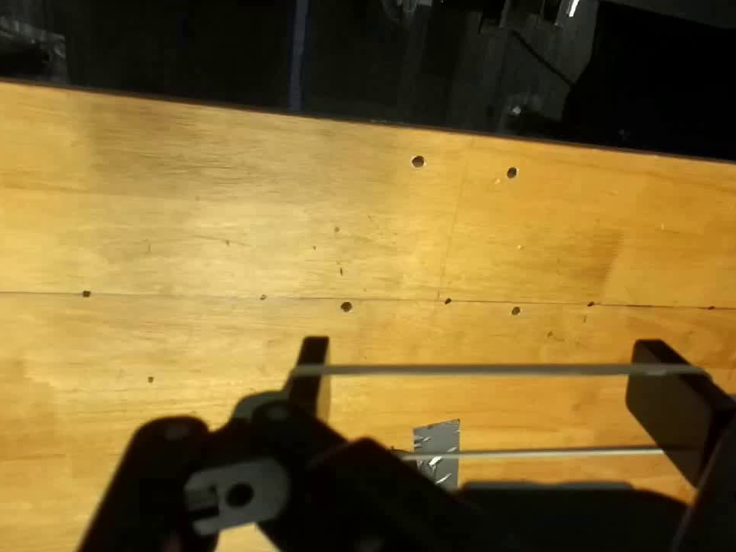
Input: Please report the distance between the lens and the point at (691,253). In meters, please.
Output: 0.541
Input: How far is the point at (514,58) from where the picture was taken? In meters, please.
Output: 1.355
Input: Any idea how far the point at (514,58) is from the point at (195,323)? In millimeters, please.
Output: 1172
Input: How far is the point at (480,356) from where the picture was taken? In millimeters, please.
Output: 535
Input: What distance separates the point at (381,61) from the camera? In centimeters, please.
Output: 128.4
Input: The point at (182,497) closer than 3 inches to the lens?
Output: no
